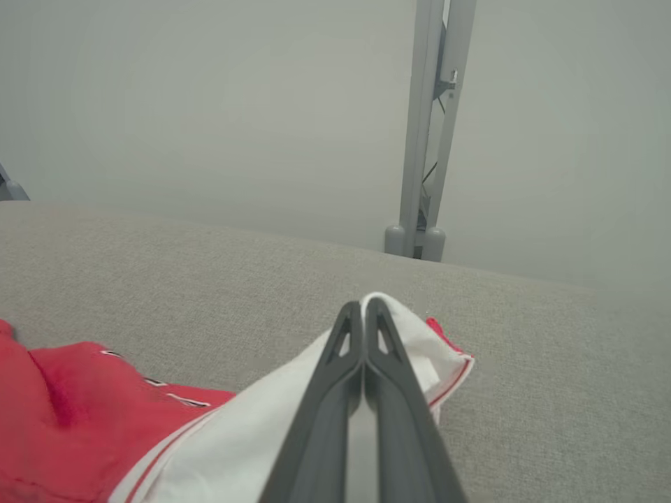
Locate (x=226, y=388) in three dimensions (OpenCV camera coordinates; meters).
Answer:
(-0.078, 0.098, 0.243)

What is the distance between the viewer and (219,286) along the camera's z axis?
0.339 meters

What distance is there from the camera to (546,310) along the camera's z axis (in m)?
0.308

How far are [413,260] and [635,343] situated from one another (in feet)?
0.708

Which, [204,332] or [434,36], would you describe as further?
[434,36]

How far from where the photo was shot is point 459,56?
0.490 metres

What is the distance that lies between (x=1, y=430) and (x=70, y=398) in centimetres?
3.7

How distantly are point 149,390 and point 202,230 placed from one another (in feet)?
0.847

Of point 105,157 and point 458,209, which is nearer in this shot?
point 458,209

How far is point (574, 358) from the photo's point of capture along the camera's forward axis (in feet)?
0.852

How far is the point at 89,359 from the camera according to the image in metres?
0.240

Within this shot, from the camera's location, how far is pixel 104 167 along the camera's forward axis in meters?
0.788

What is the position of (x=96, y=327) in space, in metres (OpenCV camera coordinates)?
(-0.201, 0.064, 0.297)

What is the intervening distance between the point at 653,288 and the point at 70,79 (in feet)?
3.706

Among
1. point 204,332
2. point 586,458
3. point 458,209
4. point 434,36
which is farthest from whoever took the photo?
point 458,209

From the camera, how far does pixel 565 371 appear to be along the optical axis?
0.249 metres

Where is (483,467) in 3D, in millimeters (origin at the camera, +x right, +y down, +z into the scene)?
(90, 132, 194)

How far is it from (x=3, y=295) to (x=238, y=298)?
9.04 inches

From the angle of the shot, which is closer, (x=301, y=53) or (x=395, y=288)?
(x=395, y=288)

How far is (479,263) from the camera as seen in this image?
2.167 ft

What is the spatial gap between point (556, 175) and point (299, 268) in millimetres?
436

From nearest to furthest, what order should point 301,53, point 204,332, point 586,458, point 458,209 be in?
point 586,458, point 204,332, point 301,53, point 458,209

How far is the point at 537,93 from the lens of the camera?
478mm
